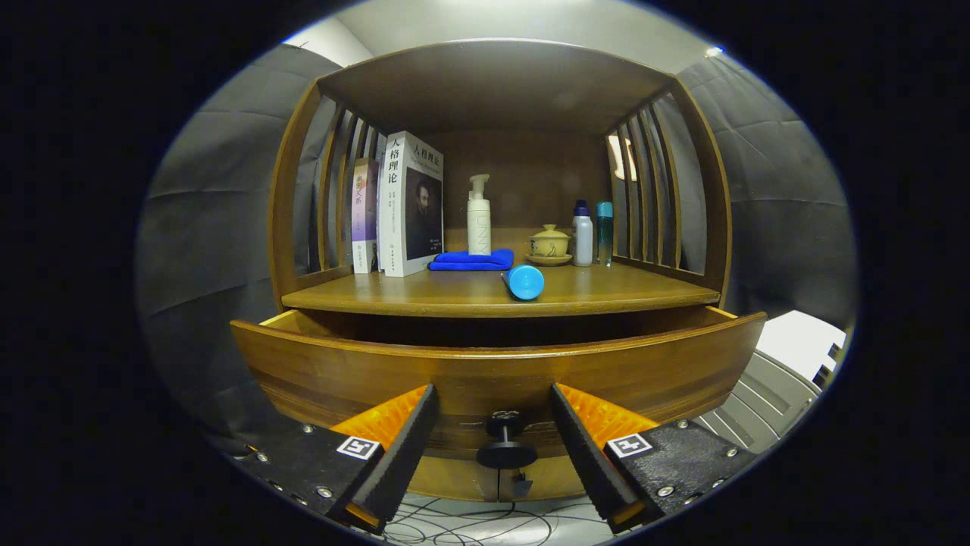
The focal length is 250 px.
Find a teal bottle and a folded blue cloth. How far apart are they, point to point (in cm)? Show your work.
Teal bottle: pixel (604, 227), depth ≈ 45.2 cm
Folded blue cloth: pixel (471, 262), depth ≈ 41.3 cm
Offset across the image ≈ 27.4 cm
Depth offset = 45.2 − 41.3 = 3.9 cm
Straight-line distance = √(offset across the image² + depth offset²) = √(27.4² + 3.9²) = 27.7 cm
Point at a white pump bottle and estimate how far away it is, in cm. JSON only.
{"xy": [478, 216], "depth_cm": 44.2}
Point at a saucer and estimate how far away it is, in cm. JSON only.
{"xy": [550, 261], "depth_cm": 43.8}
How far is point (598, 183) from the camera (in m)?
0.519
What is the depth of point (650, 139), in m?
0.291
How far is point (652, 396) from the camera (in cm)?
13.9
